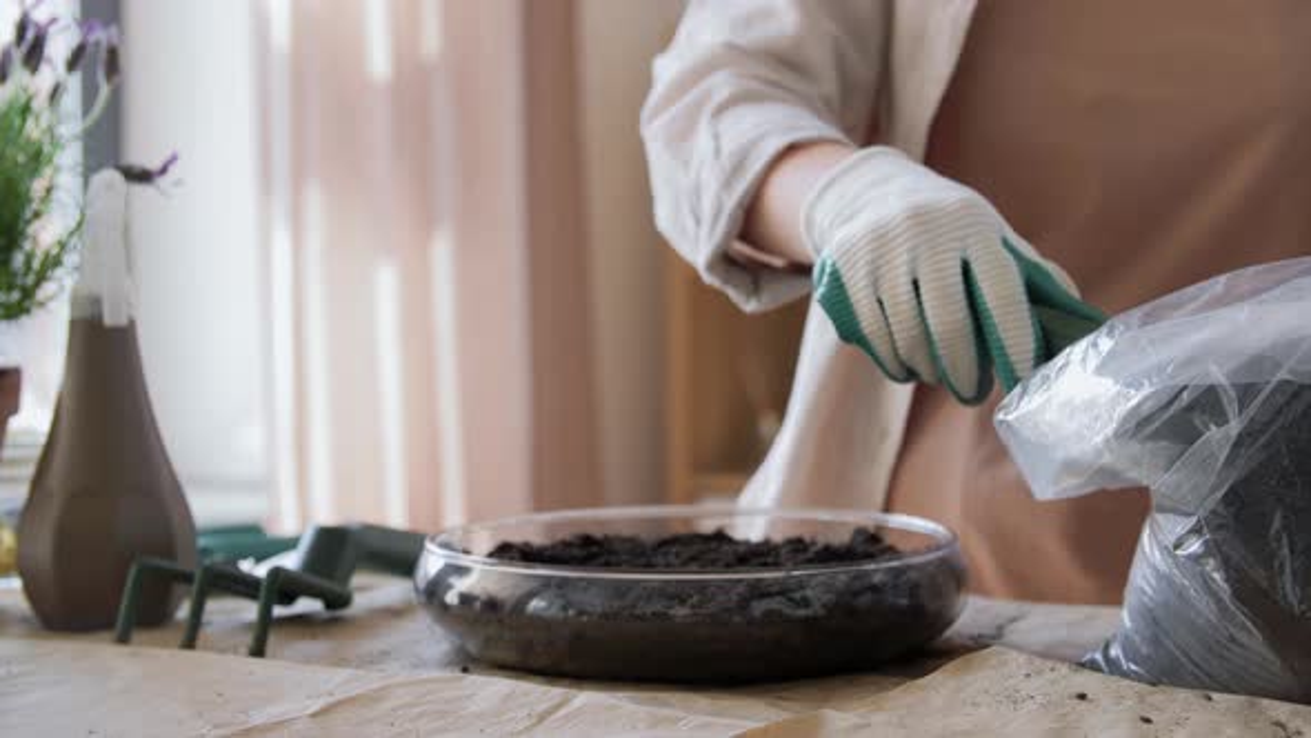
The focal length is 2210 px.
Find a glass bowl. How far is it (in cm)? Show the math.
Pixel: (692, 599)
Endpoints: (421, 599), (958, 594)
Span in pixels = sqrt((958 - 421)**2 + (599 - 594)**2) = 537 px
Physical span ~ 23.0 cm
Distance from the camera = focal length * physical span / span in pixels = 2210 * 23.0 / 537 = 94.7 cm
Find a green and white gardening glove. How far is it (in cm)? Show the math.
Pixel: (934, 278)
Endpoints: (812, 194), (1049, 356)
Span in pixels = sqrt((1049 - 812)**2 + (356 - 194)**2) = 287 px
Physical span ~ 14.0 cm
Distance from the camera = focal length * physical span / span in pixels = 2210 * 14.0 / 287 = 107.8 cm
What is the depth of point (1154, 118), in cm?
136.6
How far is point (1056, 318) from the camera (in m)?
1.020
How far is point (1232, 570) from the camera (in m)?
0.858
